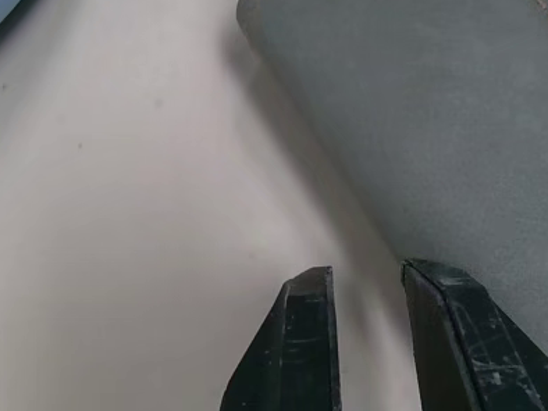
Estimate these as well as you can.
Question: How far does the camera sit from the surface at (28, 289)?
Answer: 16 centimeters

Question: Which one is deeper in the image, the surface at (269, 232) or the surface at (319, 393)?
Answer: the surface at (269, 232)

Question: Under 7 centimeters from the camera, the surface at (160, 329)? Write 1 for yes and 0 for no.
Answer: 0

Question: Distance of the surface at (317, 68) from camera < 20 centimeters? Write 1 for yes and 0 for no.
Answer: 1

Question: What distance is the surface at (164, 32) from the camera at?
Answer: 16 centimeters

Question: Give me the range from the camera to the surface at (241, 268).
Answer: 14 centimeters

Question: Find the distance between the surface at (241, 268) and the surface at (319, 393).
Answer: 8 centimeters

